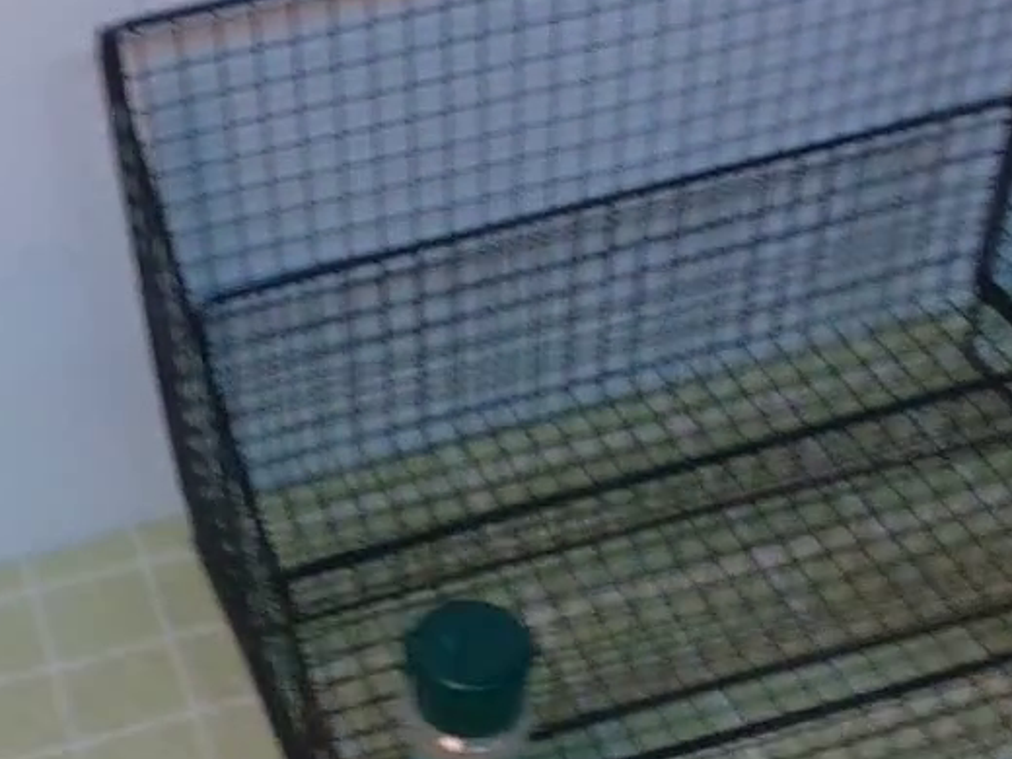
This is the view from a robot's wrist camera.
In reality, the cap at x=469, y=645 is 3.5 centimeters wide.
